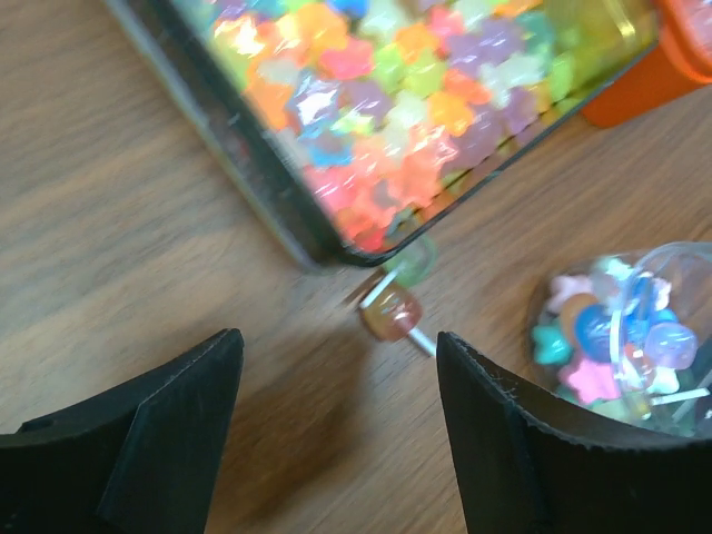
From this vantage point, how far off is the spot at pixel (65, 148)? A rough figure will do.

Approx. 145 mm.

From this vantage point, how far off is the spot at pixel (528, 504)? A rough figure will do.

Approx. 73 mm.

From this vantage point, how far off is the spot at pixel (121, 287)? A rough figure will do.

Approx. 148 mm.

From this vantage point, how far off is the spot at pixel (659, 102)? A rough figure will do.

Approx. 206 mm.

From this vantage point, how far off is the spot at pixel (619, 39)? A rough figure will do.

Approx. 183 mm.

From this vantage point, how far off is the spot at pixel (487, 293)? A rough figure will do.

Approx. 200 mm.

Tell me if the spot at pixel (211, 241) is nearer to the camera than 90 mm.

No.

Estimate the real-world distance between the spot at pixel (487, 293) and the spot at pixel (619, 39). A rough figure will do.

Approx. 122 mm.

